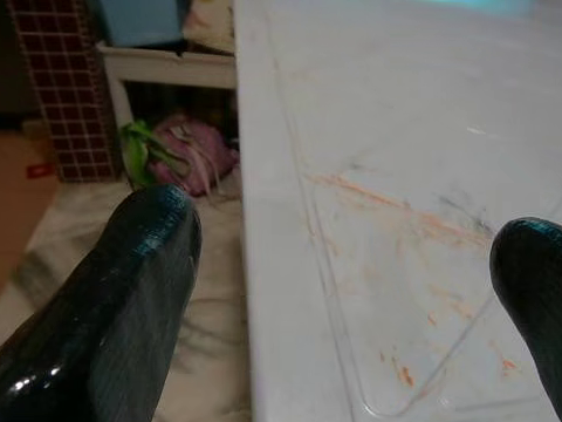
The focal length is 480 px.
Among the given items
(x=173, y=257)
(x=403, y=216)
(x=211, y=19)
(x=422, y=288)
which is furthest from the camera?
(x=211, y=19)

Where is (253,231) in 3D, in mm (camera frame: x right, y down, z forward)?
(-13, 10, 231)

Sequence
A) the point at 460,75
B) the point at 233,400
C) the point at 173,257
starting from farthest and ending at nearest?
the point at 233,400 > the point at 460,75 > the point at 173,257

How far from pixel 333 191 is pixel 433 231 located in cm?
5.8

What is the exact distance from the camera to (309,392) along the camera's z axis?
16.6 centimetres

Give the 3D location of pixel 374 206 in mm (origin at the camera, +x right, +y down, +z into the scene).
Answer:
(49, -2, 246)

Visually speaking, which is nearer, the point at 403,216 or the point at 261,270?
the point at 261,270

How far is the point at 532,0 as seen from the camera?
737mm

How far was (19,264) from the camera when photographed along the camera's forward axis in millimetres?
1105

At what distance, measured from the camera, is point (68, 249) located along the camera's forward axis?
114.7cm

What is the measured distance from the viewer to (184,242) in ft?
0.309

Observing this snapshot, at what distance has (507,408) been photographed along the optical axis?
0.159 metres

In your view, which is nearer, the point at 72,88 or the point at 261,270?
the point at 261,270

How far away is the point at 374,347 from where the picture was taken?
0.179m

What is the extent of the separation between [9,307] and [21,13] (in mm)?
635

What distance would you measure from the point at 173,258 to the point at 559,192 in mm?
251

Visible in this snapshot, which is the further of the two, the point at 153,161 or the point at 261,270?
the point at 153,161

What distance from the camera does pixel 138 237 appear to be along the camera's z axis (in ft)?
0.263

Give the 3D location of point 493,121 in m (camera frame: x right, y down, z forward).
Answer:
(0.154, -0.065, 0.331)

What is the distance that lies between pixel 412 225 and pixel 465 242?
0.087 feet

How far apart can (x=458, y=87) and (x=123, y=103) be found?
105.4 cm

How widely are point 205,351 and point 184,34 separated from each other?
29.25 inches

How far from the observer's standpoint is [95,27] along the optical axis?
1.159 m
